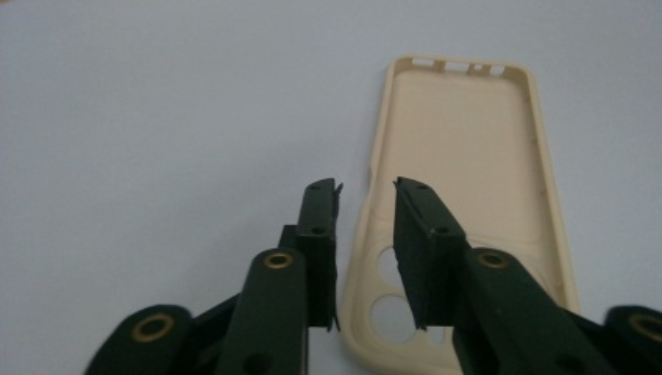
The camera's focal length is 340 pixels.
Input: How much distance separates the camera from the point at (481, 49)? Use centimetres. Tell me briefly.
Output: Roughly 21.6 cm from the viewpoint.
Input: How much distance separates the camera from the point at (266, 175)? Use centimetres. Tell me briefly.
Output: Roughly 16.8 cm from the viewpoint.
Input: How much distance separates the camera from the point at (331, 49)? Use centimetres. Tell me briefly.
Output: Roughly 22.3 cm from the viewpoint.
